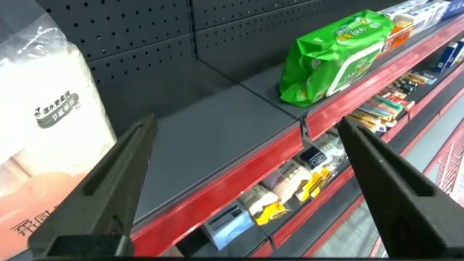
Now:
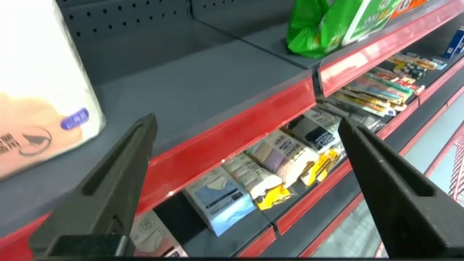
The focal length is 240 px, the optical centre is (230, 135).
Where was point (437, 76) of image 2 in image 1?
[427, 91]
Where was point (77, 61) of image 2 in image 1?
[112, 136]
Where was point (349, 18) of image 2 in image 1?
[330, 78]
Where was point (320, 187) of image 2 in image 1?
[313, 202]
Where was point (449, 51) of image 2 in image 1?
[439, 65]
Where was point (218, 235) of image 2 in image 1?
[219, 249]
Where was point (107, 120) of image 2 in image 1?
hidden
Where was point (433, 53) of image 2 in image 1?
[425, 67]
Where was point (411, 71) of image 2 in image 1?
[402, 86]
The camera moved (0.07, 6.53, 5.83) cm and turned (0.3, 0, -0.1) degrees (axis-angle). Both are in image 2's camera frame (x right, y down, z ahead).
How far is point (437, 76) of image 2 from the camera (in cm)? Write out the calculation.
In image 1: (427, 91)
Lens distortion: small
Without the rotation = (427, 91) rotated by (-0.3, 0, 0.1) degrees = (427, 93)
Disparity in y = 93 - 76 = 17 px
Pixels from centre = 93 - 135 = -42 px
Depth = (focal length × move down - pixels from centre × move ahead) / disparity = (240 × 6.53 - (-42) × 5.83) / 17 = (1567.2 - (-244.86)) / 17 = 1812.06 / 17 = 106.6 cm
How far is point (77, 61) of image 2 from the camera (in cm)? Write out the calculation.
In image 1: (112, 136)
Lens distortion: small
Without the rotation = (112, 136) rotated by (-0.3, 0, 0.1) degrees = (112, 137)
Disparity in y = 137 - 61 = 76 px
Pixels from centre = 137 - 135 = 2 px
Depth = (focal length × move down - pixels from centre × move ahead) / disparity = (240 × 6.53 - 2 × 5.83) / 76 = (1567.2 - 11.66) / 76 = 1555.54 / 76 = 20.5 cm
